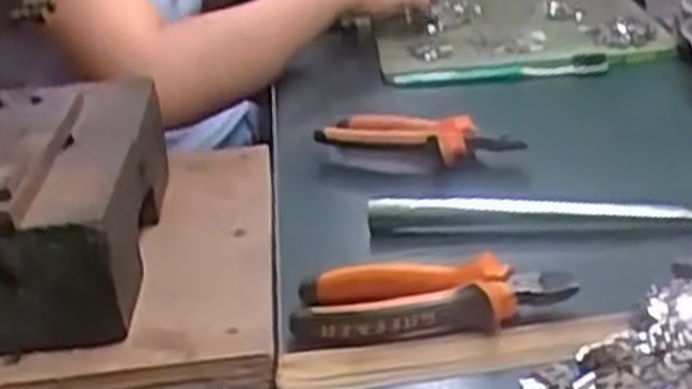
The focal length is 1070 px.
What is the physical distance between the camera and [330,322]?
57.7cm

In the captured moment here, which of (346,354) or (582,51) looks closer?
(346,354)

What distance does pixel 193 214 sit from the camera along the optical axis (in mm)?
814

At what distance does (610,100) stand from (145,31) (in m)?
0.461

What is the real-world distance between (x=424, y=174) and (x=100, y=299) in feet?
0.918

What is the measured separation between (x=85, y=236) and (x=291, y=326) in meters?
0.123

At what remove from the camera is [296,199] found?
0.893m

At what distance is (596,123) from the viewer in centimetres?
103.1

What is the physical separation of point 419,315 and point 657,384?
0.135m

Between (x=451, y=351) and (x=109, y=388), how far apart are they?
20.0cm

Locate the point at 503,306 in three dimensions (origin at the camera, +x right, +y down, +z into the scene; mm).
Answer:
(86, 61, 577)

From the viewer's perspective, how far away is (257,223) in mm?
751

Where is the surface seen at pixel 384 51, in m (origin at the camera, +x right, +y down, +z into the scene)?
(0.042, -0.157, 1.178)

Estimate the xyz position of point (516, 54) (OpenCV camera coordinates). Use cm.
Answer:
(16.2, -13.3, 101.0)

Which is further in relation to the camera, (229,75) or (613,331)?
(229,75)

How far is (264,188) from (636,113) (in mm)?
406

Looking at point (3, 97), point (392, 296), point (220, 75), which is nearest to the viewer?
point (392, 296)

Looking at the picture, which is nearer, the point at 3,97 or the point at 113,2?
the point at 3,97

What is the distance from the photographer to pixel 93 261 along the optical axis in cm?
60.7

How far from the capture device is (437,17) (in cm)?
123.0

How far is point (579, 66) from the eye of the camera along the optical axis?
3.287 feet

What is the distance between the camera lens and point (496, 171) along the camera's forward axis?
802mm

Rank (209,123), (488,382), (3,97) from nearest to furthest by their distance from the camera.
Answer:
(488,382) → (3,97) → (209,123)
